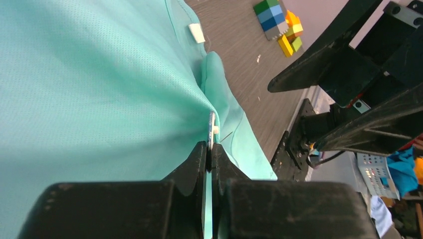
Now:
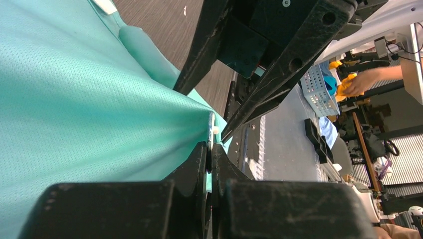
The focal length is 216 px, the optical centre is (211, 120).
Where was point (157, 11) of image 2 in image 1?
[236, 54]
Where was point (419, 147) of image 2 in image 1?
out of view
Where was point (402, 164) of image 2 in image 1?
out of view
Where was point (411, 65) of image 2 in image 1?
out of view
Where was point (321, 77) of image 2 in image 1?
hidden
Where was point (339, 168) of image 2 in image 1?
out of view
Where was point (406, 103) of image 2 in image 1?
out of view
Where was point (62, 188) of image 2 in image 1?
on the gripper
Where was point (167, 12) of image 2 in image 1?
[243, 56]
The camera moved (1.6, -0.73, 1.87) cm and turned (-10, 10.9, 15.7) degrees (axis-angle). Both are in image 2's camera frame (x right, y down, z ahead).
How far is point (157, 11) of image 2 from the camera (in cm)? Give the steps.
Match in image 1: (236, 54)
Lens distortion: small
Corrected for the turn = (236, 54) rotated by (10, -10.9, -15.7) degrees = (170, 11)
Disparity in x = 170 - 157 = 13 px
Pixels from centre = 170 - 211 = -41 px
Depth = (focal length × move right - pixels from centre × move ahead) / disparity = (216 × 1.6 - (-41) × 1.87) / 13 = (345.6 - (-76.67)) / 13 = 422.27 / 13 = 32.5 cm
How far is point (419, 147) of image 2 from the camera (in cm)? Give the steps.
Match in image 1: out of view, so can't triangulate
Depth ≈ 364.4 cm
